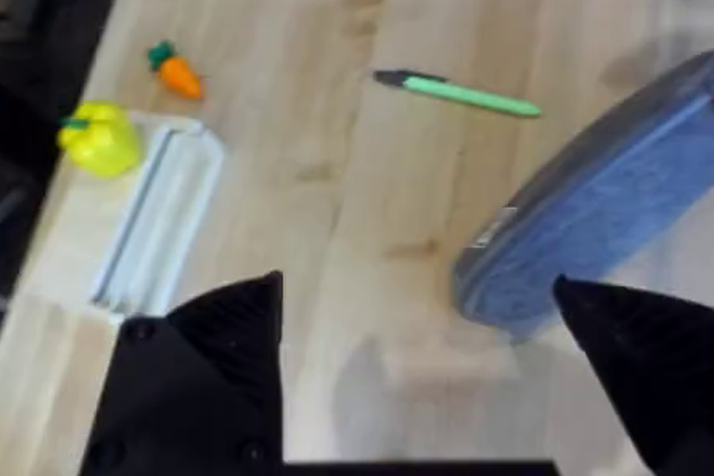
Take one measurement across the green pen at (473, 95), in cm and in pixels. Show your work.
Physical span ≈ 14.5 cm
Edge pixels: (375, 72), (541, 111)
Apparent span = √((541 − 375)² + (111 − 72)²) = 171 px
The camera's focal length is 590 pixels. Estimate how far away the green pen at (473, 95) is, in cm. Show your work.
Depth = focal length × physical span / apparent span = 590 × 14.5 / 171 = 50.0 cm
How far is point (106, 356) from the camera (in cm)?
54.2
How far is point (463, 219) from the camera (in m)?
0.471
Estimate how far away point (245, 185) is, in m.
0.546
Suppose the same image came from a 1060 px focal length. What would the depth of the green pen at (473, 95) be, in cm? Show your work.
Depth = focal length × physical span / apparent span = 1060 × 14.5 / 171 = 89.9 cm
